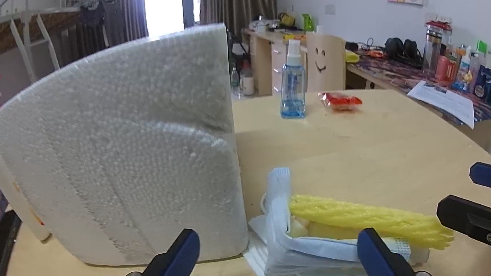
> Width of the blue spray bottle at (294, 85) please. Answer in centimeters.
4 cm.
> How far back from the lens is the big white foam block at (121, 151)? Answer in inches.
4 in.
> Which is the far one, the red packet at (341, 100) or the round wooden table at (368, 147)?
The red packet.
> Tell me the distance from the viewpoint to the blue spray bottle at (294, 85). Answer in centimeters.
34 cm.
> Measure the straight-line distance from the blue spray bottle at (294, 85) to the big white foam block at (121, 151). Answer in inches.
12 in.
